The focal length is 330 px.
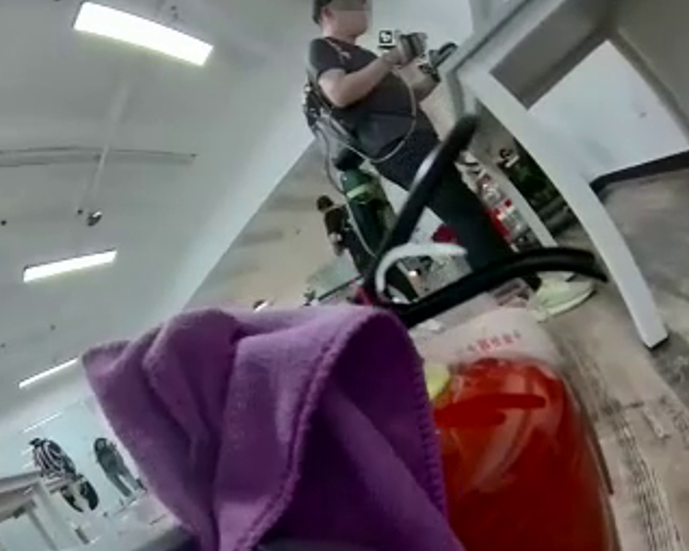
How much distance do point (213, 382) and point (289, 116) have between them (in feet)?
13.678

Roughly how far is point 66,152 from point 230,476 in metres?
3.896

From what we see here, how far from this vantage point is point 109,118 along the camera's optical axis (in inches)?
111.14

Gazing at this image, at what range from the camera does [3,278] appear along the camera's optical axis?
2.870m

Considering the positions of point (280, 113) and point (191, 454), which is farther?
point (280, 113)

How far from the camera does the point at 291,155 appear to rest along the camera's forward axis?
385.9 cm

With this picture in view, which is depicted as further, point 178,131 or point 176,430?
point 178,131

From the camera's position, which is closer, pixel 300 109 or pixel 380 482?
pixel 380 482

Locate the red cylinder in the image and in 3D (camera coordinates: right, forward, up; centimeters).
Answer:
(523, 471), at (6.9, 10.5, -6.3)

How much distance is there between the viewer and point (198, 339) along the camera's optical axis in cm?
9.3

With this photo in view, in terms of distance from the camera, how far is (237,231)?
4.298 m

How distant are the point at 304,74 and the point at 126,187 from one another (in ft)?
8.348

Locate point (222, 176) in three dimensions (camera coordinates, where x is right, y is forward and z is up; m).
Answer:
(-1.531, 4.237, 1.373)

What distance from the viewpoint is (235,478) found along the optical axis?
0.255 ft

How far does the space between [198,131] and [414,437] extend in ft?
15.503

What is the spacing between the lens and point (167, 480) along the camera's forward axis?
72mm

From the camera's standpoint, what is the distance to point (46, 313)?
3866 millimetres

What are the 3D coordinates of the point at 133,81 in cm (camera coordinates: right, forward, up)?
(-187.8, 276.1, 209.4)
